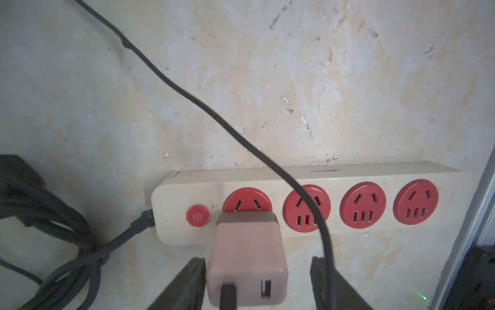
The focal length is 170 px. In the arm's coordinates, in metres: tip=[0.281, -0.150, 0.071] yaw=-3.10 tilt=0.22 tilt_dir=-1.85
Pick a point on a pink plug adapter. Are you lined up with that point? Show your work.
Pink plug adapter: pixel (246, 263)
Spot straight below the gripper: (252, 261)
Error right in the picture ≈ -0.004 m
Error up in the picture ≈ 0.012 m
Picture right, in the arm's axes = (cos(yaw), sin(yaw)) = (cos(-3.10), sin(-3.10)) = (-0.999, -0.042)
Picture up, in the arm's axes = (-sin(yaw), cos(yaw)) = (0.042, -0.999)
Move = error right * picture right + error up * picture up = -0.004 * (-0.999, -0.042) + 0.012 * (0.042, -0.999) = (0.005, -0.012) m
New position = tip + move = (0.281, -0.150) + (0.005, -0.012) = (0.286, -0.162) m
Distance to move = sqrt(0.005^2 + (-0.012)^2) = 0.013 m
Lined up (within 0.02 m)? 0.013 < 0.02, so yes
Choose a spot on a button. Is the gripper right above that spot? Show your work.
Button: pixel (198, 213)
Spot straight below the gripper: (252, 261)
Error right in the picture ≈ -0.036 m
Error up in the picture ≈ 0.010 m
Picture right, in the arm's axes = (cos(yaw), sin(yaw)) = (cos(-3.10), sin(-3.10)) = (-0.999, -0.042)
Picture up, in the arm's axes = (-sin(yaw), cos(yaw)) = (0.042, -0.999)
Move = error right * picture right + error up * picture up = -0.036 * (-0.999, -0.042) + 0.010 * (0.042, -0.999) = (0.036, -0.008) m
New position = tip + move = (0.281, -0.150) + (0.036, -0.008) = (0.317, -0.158) m
Distance to move = sqrt(0.036^2 + (-0.008)^2) = 0.037 m
Lined up (within 0.02 m)? 0.037 >= 0.02, so no
